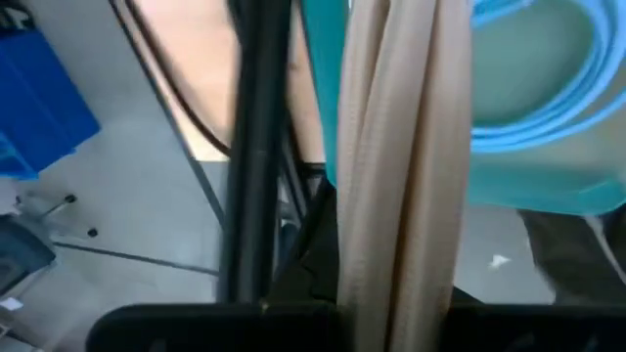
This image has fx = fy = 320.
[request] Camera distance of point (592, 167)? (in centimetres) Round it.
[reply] 23 cm.
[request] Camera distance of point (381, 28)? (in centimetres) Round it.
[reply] 7 cm.
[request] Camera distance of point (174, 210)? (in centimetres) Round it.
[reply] 181 cm.
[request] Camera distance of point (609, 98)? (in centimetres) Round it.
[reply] 20 cm.
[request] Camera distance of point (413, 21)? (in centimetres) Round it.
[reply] 6 cm.
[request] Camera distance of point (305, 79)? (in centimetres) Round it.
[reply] 27 cm.
